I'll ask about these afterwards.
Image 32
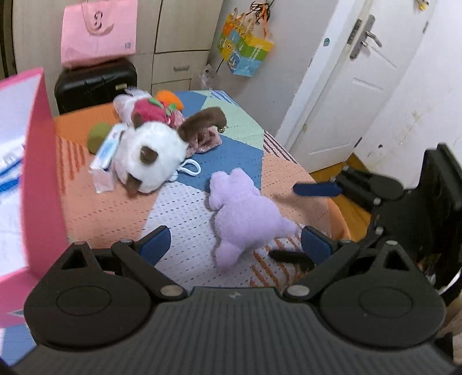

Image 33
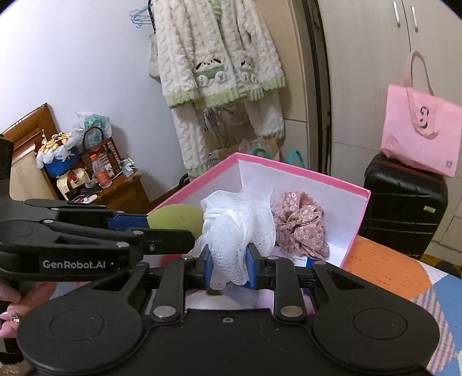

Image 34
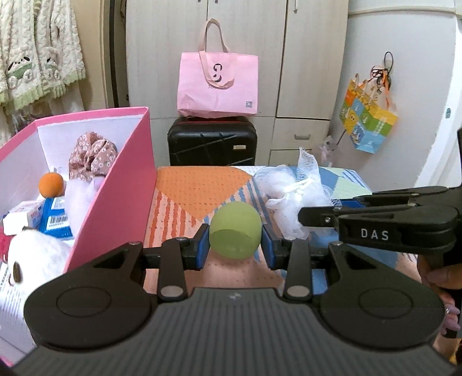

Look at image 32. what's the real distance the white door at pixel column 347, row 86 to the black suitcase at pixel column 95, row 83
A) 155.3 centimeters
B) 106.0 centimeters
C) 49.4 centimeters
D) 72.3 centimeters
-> B)
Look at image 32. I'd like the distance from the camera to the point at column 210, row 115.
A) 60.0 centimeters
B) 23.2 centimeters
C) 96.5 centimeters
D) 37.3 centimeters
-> B)
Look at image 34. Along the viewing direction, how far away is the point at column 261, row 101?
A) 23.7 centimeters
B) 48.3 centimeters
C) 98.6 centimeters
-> C)
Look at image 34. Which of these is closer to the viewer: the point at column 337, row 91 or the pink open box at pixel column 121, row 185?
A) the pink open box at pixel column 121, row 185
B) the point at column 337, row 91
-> A)
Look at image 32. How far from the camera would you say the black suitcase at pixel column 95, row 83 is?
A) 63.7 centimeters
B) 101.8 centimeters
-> A)
